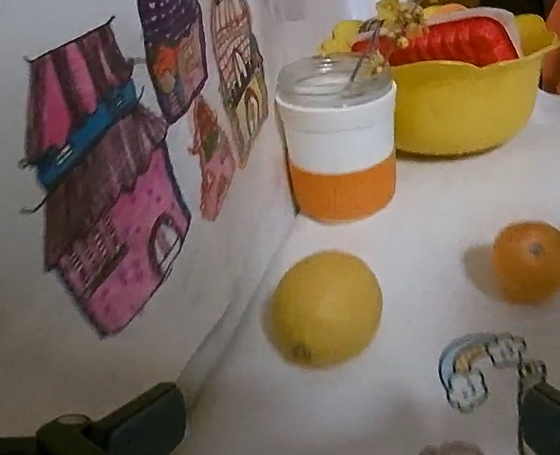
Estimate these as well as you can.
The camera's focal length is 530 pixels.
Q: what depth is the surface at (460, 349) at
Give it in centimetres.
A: 26.2 centimetres
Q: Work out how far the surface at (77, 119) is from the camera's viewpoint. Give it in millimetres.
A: 176 millimetres
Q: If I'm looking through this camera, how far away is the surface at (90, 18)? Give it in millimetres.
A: 171 millimetres
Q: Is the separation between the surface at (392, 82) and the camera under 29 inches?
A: yep
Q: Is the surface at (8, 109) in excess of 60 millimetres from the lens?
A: yep
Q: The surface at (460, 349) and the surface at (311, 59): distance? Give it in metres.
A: 0.233 metres
